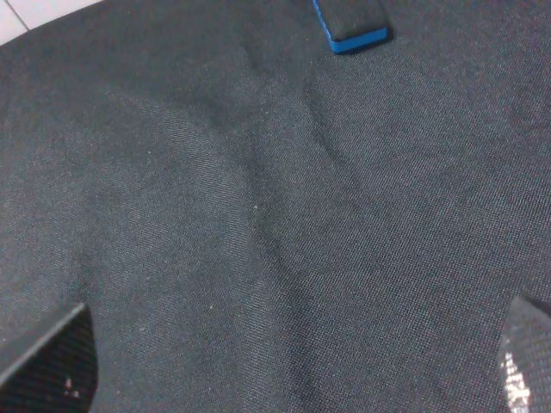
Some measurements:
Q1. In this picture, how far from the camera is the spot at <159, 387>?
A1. 359 mm or so.

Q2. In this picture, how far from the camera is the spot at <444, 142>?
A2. 419 mm or so.

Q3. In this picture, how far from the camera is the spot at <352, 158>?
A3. 427 mm or so.

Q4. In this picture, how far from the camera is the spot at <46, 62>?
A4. 572 mm or so.

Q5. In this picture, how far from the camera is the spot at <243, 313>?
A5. 375 mm or so.

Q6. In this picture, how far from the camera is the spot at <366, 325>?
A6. 353 mm or so.

